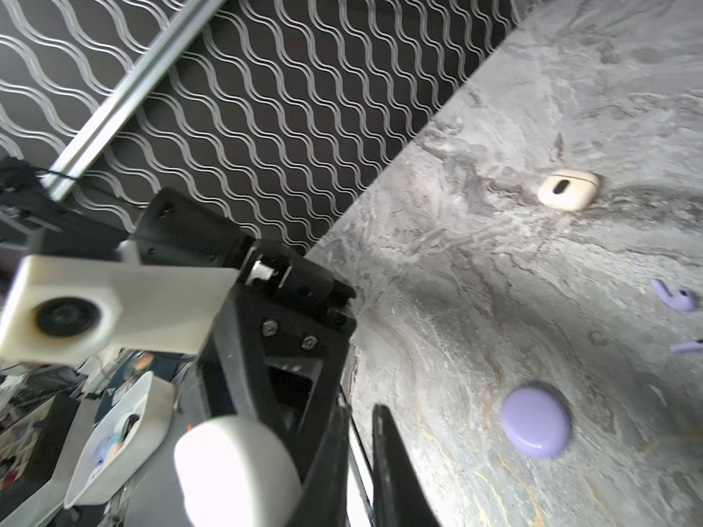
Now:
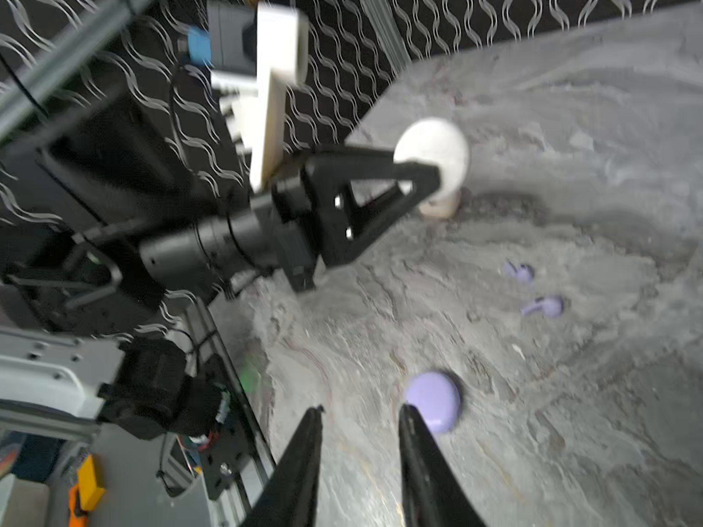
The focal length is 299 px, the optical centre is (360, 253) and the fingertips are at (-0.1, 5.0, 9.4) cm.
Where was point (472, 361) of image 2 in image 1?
[589, 389]
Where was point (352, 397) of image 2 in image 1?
[438, 389]
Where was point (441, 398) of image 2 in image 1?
[546, 420]
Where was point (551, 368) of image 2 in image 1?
out of view
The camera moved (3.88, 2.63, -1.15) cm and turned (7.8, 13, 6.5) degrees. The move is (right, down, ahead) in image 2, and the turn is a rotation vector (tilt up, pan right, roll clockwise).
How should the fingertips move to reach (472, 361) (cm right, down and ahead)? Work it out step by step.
Match in image 1: (589, 389)
Lens distortion: small
Without the rotation = (589, 389) rotated by (-7.8, -13, -6.5) degrees = (520, 396)
Parallax in x = 520 − 472 = 48 px
Pixels from centre = 520 − 360 = 160 px
Depth = (focal length × move right − pixels from centre × move ahead) ÷ parallax = (299 × 3.88 − 160 × (-1.15)) ÷ 48 = (1160.12 − (-184)) ÷ 48 = 1344.12 ÷ 48 = 28.0 cm
Right of the camera ≈ 10.5 cm
Down from the camera ≈ 9.5 cm
Offset = (right, down, depth) − fingertips = (10.5, 9.5, 28.0) − (-0.1, 5.0, 9.4) = (10.6, 4.5, 18.6) cm
Between the fingers? no
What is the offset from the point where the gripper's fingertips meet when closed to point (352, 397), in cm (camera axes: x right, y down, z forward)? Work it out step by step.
Match in image 1: (438, 389)
Lens distortion: small
Without the rotation = (438, 389) rotated by (-7.8, -13, -6.5) degrees = (389, 429)
Parallax in x = 389 − 352 = 37 px
Pixels from centre = 389 − 360 = 29 px
Depth = (focal length × move right − pixels from centre × move ahead) ÷ parallax = (299 × 3.88 − 29 × (-1.15)) ÷ 37 = (1160.12 − (-33.35)) ÷ 37 = 1193.47 ÷ 37 = 32.3 cm
Right of the camera ≈ -0.8 cm
Down from the camera ≈ 14.7 cm
Offset = (right, down, depth) − fingertips = (-0.8, 14.7, 32.3) − (-0.1, 5.0, 9.4) = (-0.7, 9.7, 22.9) cm
Between the fingers? no
